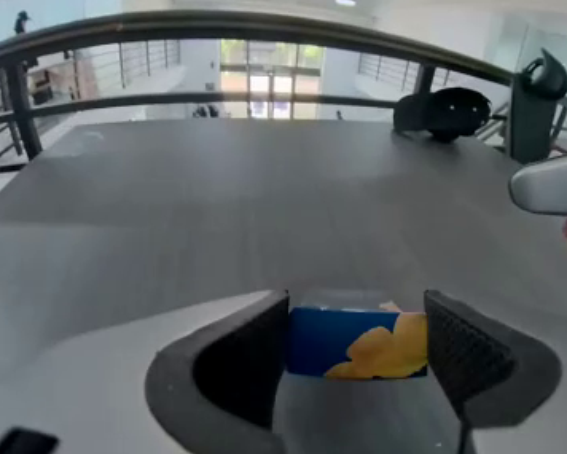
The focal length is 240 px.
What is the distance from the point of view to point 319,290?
0.743 feet

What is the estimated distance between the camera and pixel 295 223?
0.297 meters

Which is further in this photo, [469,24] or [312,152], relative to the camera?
[469,24]

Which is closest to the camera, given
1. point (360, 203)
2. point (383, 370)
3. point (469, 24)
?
point (383, 370)

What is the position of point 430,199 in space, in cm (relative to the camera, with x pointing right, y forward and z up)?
(23.0, 33.2, 3.6)

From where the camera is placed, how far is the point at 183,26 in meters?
0.497

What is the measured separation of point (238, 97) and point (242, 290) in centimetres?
63.6

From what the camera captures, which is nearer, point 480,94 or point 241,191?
point 241,191

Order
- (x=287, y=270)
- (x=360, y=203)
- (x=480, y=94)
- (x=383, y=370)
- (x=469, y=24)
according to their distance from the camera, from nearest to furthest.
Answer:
1. (x=383, y=370)
2. (x=287, y=270)
3. (x=360, y=203)
4. (x=480, y=94)
5. (x=469, y=24)

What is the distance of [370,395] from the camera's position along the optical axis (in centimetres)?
15.3

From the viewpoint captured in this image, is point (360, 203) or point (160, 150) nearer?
point (360, 203)

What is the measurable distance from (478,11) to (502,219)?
5026 millimetres

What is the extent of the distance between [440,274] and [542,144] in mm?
1019

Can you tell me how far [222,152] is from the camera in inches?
17.58

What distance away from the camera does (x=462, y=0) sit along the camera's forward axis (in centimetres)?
234.8

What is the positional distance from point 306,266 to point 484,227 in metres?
0.269

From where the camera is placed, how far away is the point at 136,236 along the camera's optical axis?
0.278m

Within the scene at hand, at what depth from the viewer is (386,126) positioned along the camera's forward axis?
612 millimetres

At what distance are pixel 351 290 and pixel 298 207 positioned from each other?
138 mm

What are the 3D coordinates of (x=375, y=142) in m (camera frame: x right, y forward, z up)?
(0.209, 0.509, 0.196)

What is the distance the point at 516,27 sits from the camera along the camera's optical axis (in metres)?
2.159

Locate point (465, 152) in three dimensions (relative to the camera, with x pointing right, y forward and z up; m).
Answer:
(0.480, 0.498, 0.187)

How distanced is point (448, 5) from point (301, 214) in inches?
224.16
